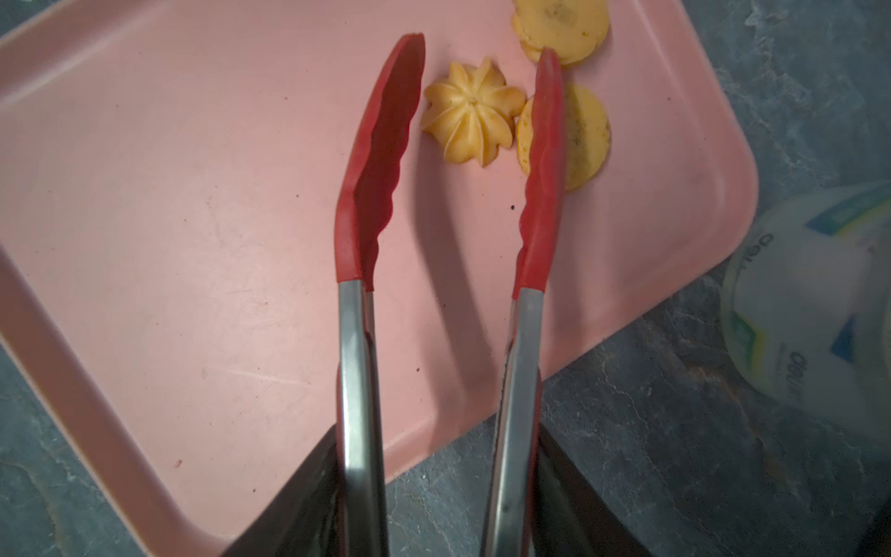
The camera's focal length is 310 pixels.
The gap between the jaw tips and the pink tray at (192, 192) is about 14 cm.
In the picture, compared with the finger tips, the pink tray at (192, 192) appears higher.
